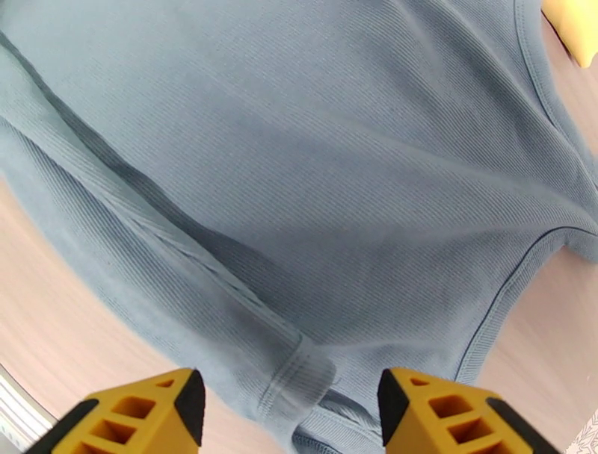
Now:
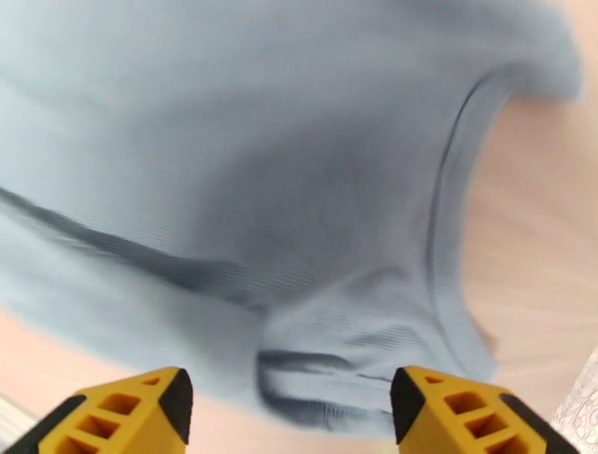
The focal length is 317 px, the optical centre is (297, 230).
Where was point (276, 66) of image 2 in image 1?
[500, 277]
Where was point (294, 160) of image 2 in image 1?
[477, 342]
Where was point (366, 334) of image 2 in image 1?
hidden
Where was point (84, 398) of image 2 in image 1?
on the gripper
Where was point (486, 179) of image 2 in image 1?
[545, 363]
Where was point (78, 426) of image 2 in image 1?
on the gripper
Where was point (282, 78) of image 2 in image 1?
[498, 287]
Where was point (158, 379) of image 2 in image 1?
on the gripper
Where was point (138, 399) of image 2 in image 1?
on the gripper
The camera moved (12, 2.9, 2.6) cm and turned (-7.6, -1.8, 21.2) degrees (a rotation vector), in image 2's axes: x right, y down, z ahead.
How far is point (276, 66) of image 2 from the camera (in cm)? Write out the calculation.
Match in image 1: (500, 277)
Lens distortion: too large to triangulate
Depth: about 11.0 cm
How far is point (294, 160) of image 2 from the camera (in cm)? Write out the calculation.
Match in image 1: (477, 342)
Lens distortion: too large to triangulate
Depth: about 12.1 cm
